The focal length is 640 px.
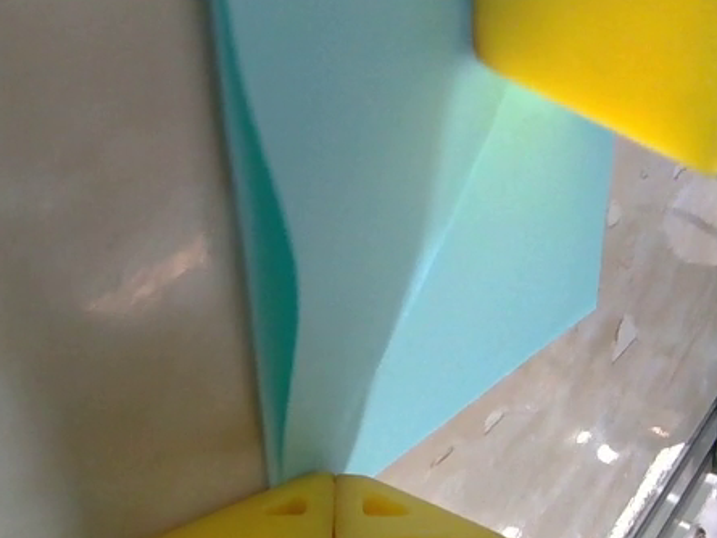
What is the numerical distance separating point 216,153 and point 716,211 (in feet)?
0.63

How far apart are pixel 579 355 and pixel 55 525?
124mm

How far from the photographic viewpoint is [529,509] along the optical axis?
0.514 ft

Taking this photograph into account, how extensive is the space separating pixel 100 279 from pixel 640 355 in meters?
0.17

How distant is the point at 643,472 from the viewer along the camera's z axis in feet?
0.75

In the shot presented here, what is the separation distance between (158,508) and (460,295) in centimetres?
5.6

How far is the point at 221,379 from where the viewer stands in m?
0.07

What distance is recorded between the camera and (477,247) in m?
0.10

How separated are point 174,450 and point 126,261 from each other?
0.078ft

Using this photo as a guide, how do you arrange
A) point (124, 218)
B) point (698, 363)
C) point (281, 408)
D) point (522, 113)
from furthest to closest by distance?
point (698, 363) > point (522, 113) > point (281, 408) > point (124, 218)

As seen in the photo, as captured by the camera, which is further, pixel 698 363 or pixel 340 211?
pixel 698 363

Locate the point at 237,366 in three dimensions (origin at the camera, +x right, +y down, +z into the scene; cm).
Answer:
(-1.5, 1.2, 7.5)

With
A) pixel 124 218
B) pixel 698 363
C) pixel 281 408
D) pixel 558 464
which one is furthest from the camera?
pixel 698 363

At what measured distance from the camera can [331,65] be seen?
7.1cm

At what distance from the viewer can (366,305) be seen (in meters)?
0.09

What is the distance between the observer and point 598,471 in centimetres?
18.9

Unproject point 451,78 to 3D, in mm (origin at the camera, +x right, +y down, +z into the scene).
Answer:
(13, -26, 87)

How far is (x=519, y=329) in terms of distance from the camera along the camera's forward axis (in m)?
0.12

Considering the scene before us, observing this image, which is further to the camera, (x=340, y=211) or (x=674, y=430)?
(x=674, y=430)

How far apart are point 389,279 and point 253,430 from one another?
0.090 feet

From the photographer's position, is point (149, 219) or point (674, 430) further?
point (674, 430)

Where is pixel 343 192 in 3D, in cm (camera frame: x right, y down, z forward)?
(-0.2, -0.9, 7.8)

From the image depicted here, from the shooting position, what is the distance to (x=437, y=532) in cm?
7.4
